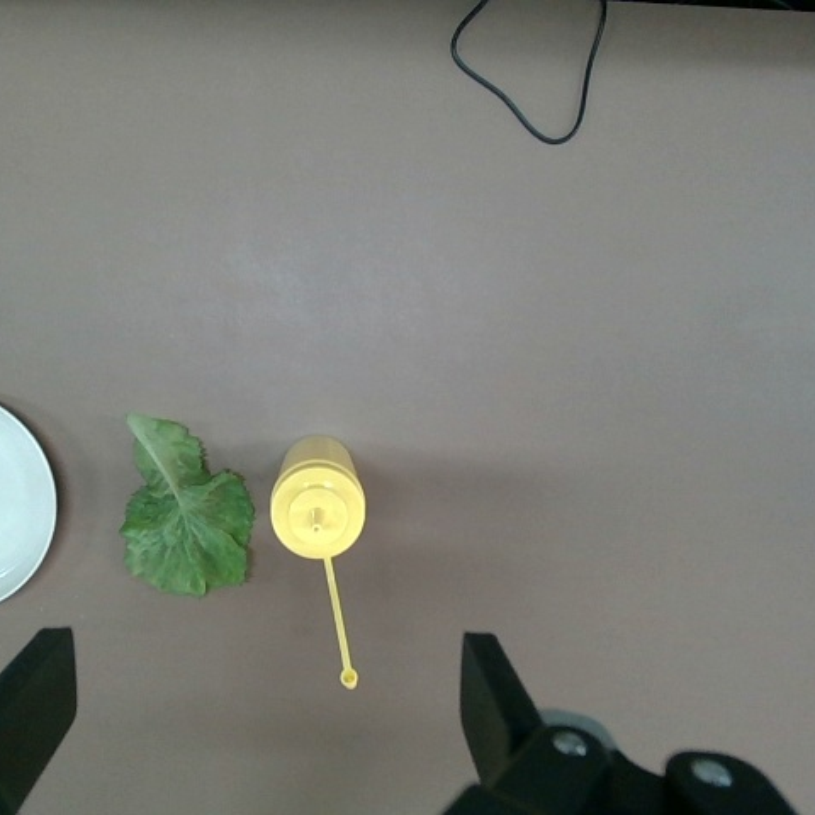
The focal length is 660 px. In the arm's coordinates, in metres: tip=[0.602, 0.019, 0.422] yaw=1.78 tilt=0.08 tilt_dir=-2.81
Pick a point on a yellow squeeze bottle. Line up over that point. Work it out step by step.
Yellow squeeze bottle: at (320, 505)
Going straight down, the gripper lands at: (301, 489)
Gap right in the image ~ 0.011 m
Gap up in the image ~ -0.010 m
Image right, in the arm's axes = (cos(yaw), sin(yaw)) = (cos(1.78), sin(1.78)) = (-0.208, 0.978)
Image up, in the arm's axes = (-sin(yaw), cos(yaw)) = (-0.978, -0.208)
Move = gap right * image right + gap up * image up = 0.011 * (-0.208, 0.978) + (-0.010) * (-0.978, -0.208) = (0.007, 0.013) m
Target = tip + move = (0.602, 0.019) + (0.007, 0.013) = (0.609, 0.032) m
Length of the move = sqrt(0.007**2 + 0.013**2) = 0.015 m
Already lined up (within 0.02 m)? 0.015 < 0.02, so yes
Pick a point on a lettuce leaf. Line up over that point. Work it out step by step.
Lettuce leaf: at (187, 527)
Going straight down, the gripper lands at: (301, 489)
Gap right in the image ~ -0.104 m
Gap up in the image ~ -0.057 m
Image right, in the arm's axes = (cos(yaw), sin(yaw)) = (cos(1.78), sin(1.78)) = (-0.208, 0.978)
Image up, in the arm's axes = (-sin(yaw), cos(yaw)) = (-0.978, -0.208)
Move = gap right * image right + gap up * image up = -0.104 * (-0.208, 0.978) + (-0.057) * (-0.978, -0.208) = (0.077, -0.090) m
Target = tip + move = (0.602, 0.019) + (0.077, -0.090) = (0.679, -0.071) m
Length of the move = sqrt(0.077**2 + (-0.090)**2) = 0.118 m
Already lined up (within 0.02 m)? 0.118 >= 0.02, so no
